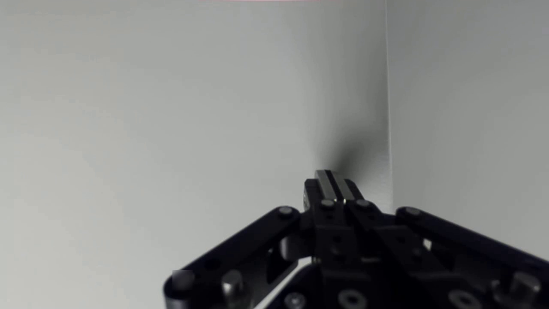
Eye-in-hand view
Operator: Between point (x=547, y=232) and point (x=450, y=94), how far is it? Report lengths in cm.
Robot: 17.5
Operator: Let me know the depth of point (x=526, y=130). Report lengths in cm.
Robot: 31.6
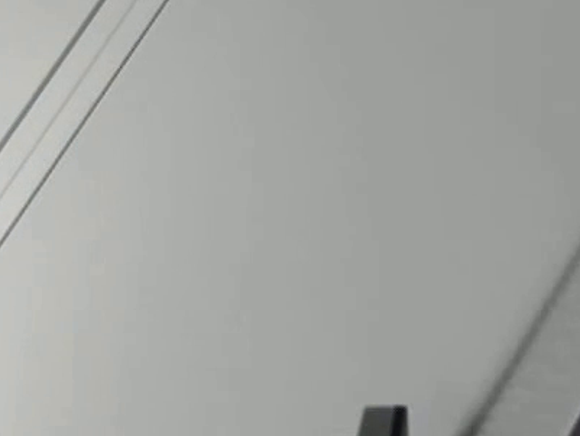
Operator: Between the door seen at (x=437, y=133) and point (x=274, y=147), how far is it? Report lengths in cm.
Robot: 11.5
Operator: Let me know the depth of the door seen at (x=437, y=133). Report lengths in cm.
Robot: 68.4
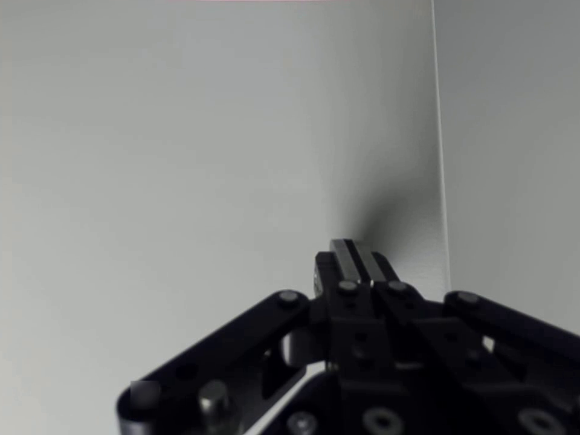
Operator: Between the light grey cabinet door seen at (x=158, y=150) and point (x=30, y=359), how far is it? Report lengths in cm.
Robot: 26.1
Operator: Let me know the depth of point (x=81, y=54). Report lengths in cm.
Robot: 53.6
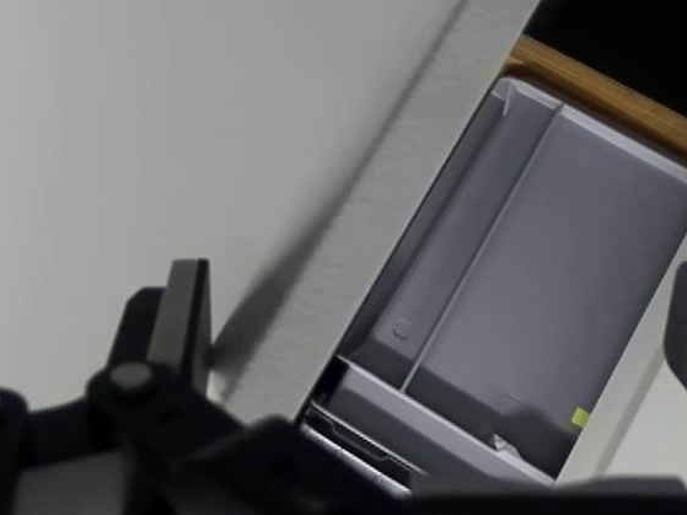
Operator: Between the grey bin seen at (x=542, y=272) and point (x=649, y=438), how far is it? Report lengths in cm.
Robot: 14.1
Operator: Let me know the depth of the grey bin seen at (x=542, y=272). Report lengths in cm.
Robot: 68.6
